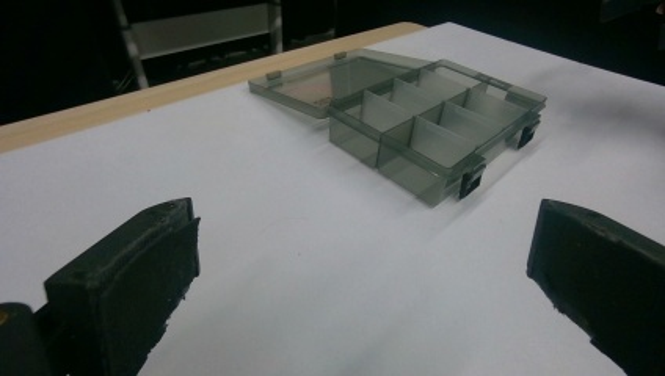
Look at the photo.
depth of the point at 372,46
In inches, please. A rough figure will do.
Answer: From the lens, the point at 372,46 is about 22 in away.
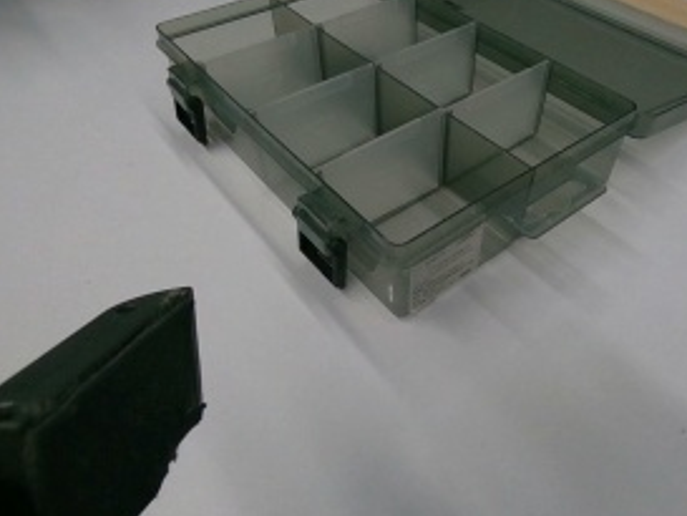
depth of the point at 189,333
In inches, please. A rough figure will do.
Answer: From the lens, the point at 189,333 is about 3 in away.
